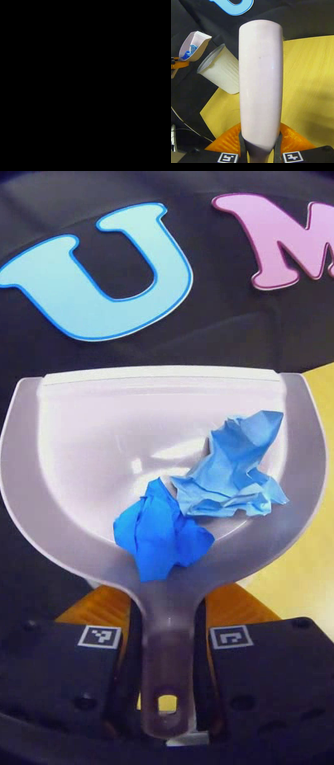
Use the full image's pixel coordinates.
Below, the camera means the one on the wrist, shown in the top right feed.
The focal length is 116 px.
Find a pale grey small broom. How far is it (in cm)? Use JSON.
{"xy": [261, 86], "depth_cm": 8.3}
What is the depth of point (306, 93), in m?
0.36
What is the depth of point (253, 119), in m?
0.09
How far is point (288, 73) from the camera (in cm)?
49.2
